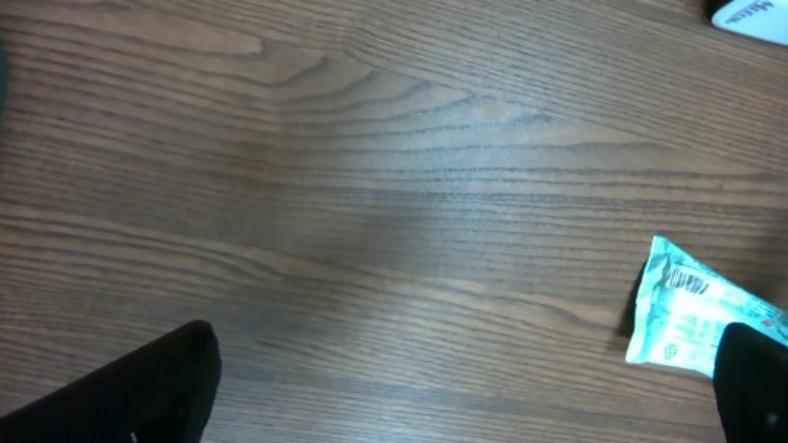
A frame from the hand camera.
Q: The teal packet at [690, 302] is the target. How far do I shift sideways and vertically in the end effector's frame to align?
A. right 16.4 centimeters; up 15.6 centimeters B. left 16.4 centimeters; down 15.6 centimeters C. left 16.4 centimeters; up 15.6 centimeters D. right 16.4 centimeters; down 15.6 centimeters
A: D
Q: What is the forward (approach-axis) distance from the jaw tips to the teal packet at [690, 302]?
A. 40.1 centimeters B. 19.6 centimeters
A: B
